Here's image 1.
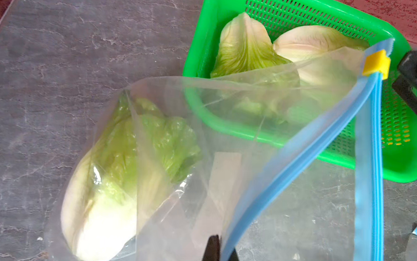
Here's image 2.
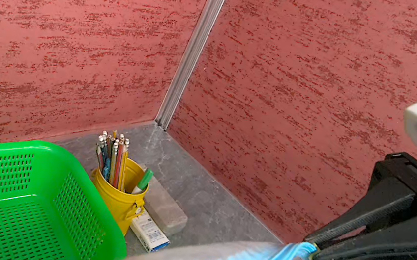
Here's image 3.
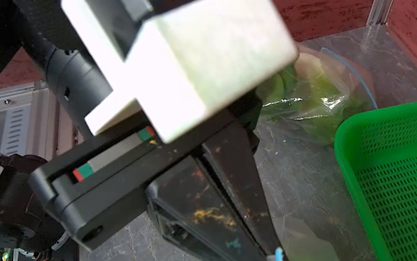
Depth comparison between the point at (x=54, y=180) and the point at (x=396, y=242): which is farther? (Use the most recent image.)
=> The point at (x=396, y=242)
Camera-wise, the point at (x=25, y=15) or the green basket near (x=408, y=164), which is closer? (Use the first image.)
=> The green basket near (x=408, y=164)
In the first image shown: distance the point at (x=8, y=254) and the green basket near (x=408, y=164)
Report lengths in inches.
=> 21.3 inches
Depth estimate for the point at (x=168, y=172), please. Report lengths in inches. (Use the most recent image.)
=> 4.9 inches
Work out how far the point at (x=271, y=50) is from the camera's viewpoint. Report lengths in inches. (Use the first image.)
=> 11.8 inches
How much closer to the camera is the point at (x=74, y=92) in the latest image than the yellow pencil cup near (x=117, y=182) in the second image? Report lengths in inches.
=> 15.1 inches
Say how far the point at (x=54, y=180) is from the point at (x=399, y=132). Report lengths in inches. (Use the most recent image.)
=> 20.1 inches
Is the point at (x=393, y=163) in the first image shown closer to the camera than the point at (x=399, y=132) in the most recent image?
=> Yes
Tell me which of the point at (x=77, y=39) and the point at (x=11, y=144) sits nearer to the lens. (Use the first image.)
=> The point at (x=11, y=144)
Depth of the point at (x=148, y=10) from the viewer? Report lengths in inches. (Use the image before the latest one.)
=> 30.1 inches
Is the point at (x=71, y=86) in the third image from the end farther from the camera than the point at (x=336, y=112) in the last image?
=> No
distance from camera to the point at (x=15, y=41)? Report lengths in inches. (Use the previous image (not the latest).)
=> 20.8 inches
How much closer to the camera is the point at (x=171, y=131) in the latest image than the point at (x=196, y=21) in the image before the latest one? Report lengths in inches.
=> 34.6 inches
